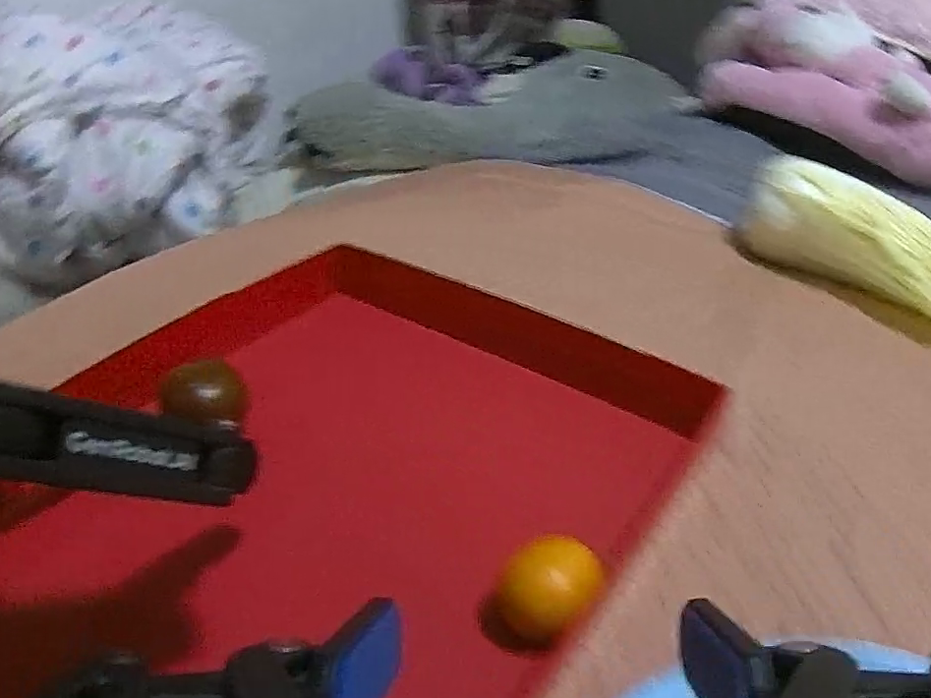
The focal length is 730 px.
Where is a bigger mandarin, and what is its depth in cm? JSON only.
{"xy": [553, 578], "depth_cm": 23.3}
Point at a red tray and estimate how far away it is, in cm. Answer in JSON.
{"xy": [428, 423], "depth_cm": 33.4}
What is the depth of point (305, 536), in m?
0.271
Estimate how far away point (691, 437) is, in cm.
34.2
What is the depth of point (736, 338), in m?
0.417
